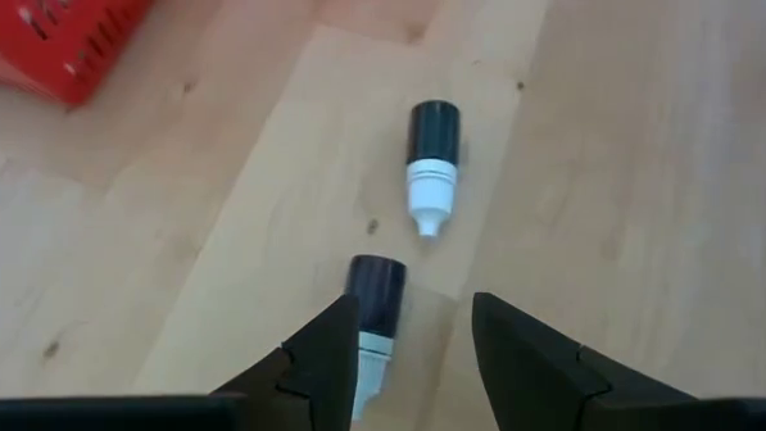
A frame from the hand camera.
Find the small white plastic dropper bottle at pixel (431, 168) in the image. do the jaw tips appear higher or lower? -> lower
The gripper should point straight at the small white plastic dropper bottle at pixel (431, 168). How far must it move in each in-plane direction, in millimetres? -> right by 9 / up by 29
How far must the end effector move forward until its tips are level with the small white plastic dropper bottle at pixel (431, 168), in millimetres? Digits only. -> 40
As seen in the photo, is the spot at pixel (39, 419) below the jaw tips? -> yes
